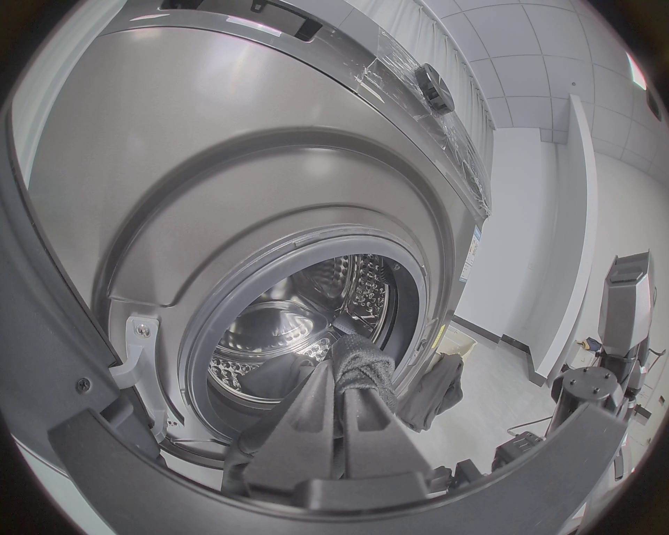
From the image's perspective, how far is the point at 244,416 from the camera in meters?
0.194

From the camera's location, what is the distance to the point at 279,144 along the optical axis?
9.3 centimetres

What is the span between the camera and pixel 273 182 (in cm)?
10.3

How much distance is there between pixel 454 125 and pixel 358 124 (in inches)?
6.75

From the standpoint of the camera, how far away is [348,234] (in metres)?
0.140

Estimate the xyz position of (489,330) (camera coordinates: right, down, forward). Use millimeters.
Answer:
(1927, 784, 1757)

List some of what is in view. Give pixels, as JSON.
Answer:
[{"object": "pinched cloth", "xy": [360, 359]}]

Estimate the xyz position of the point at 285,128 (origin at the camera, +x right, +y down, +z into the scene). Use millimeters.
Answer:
(-28, -81, 87)

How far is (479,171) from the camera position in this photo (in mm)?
234

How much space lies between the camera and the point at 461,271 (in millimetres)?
293

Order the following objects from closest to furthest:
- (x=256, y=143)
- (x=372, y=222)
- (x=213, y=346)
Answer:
(x=256, y=143)
(x=213, y=346)
(x=372, y=222)

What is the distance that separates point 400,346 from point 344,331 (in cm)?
22.1

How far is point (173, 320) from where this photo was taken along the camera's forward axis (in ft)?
0.303

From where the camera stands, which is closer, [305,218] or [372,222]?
[305,218]

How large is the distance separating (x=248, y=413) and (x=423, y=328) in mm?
302

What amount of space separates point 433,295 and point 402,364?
131 mm

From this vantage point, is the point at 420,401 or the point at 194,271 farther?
the point at 420,401

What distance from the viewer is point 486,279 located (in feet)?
5.993
